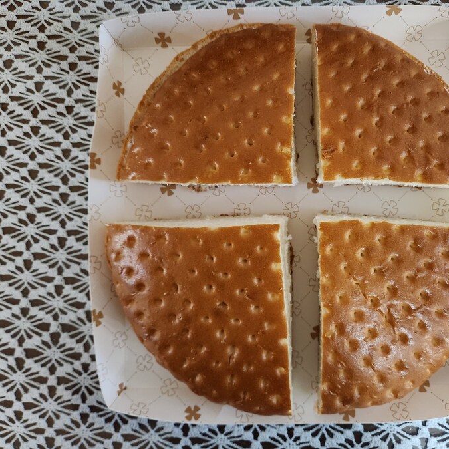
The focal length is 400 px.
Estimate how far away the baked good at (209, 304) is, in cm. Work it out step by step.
Opposite edges: (254, 217), (254, 414)
Real size: about 15.2 cm
Size in the image = 414 - 217 = 197 px
Distance = focal length * real size / size in the image = 400 * 15.2 / 197 = 30.9 cm
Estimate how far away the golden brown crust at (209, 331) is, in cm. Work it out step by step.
Opposite edges: (247, 223), (248, 413)
Real size: about 14.6 cm
Size in the image = sqrt((248 - 247)^2 + (413 - 223)^2) = 190 px
Distance = focal length * real size / size in the image = 400 * 14.6 / 190 = 30.7 cm
